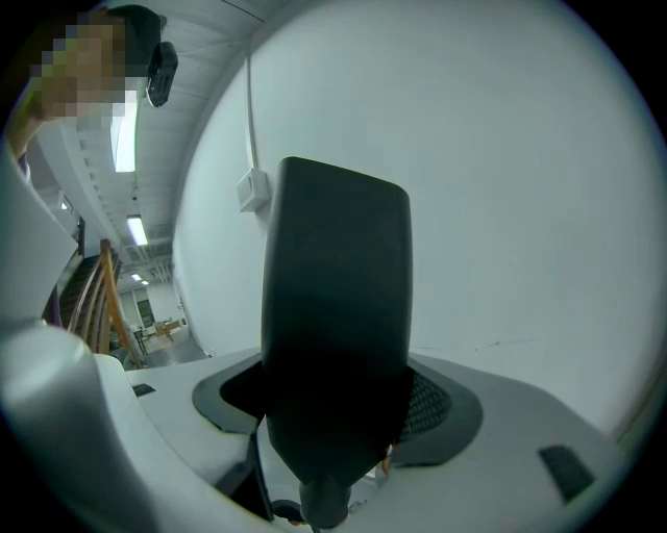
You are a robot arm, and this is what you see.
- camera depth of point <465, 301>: 0.183 meters
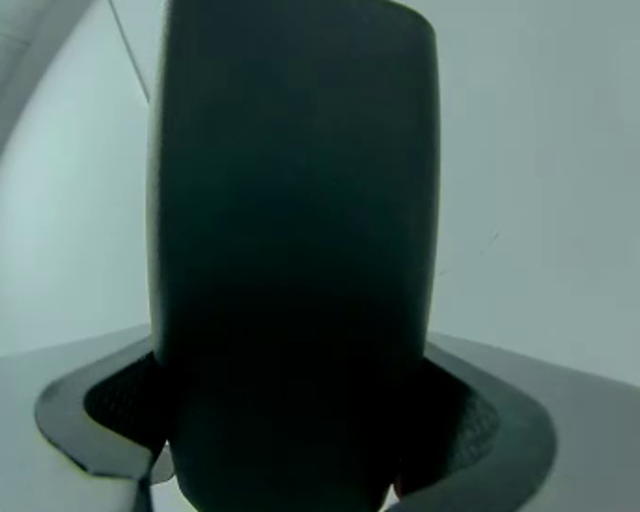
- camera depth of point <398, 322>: 0.089 meters
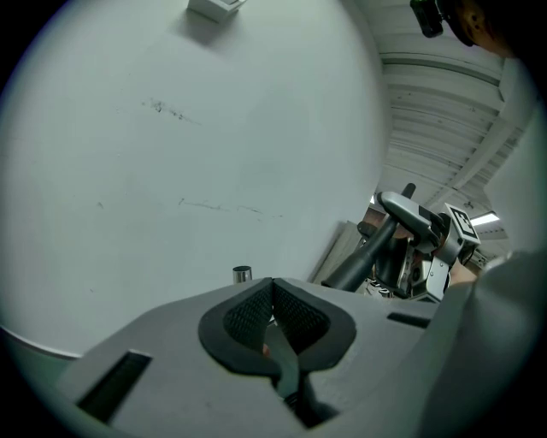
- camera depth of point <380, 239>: 0.141 meters
